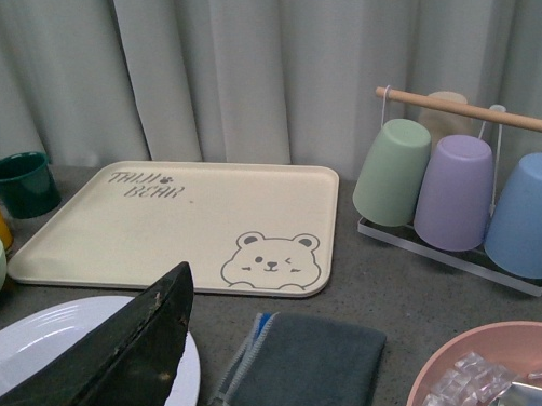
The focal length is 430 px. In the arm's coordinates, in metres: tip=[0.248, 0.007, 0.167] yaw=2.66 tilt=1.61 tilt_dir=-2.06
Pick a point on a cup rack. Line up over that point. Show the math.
Cup rack: at (489, 113)
Spot straight below the gripper: below the image
Offset right in the image ≈ 0.172 m
Offset up in the image ≈ 0.379 m
Image right, in the arm's axes = (cos(yaw), sin(yaw)) = (cos(2.66), sin(2.66)) = (-0.886, 0.463)
Image up, in the arm's axes = (-sin(yaw), cos(yaw)) = (-0.463, -0.886)
Move = offset right × image right + offset up × image up = 0.172 × (-0.886, 0.463) + 0.379 × (-0.463, -0.886) = (-0.328, -0.256) m
New position = tip + move = (0.248, 0.007) + (-0.328, -0.256) = (-0.080, -0.249) m
Length of the move = √((-0.328)² + (-0.256)²) = 0.416 m
Already lined up (within 0.02 m)? 0.416 ≥ 0.02, so no
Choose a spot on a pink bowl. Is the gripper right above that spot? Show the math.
Pink bowl: at (454, 367)
Spot straight below the gripper: below the image
Offset right in the image ≈ 0.077 m
Offset up in the image ≈ 0.127 m
Image right, in the arm's axes = (cos(yaw), sin(yaw)) = (cos(2.66), sin(2.66)) = (-0.886, 0.463)
Image up, in the arm's axes = (-sin(yaw), cos(yaw)) = (-0.463, -0.886)
Move = offset right × image right + offset up × image up = 0.077 × (-0.886, 0.463) + 0.127 × (-0.463, -0.886) = (-0.127, -0.077) m
New position = tip + move = (0.248, 0.007) + (-0.127, -0.077) = (0.121, -0.070) m
Length of the move = √((-0.127)² + (-0.077)²) = 0.149 m
Lined up (within 0.02 m)? 0.149 ≥ 0.02, so no
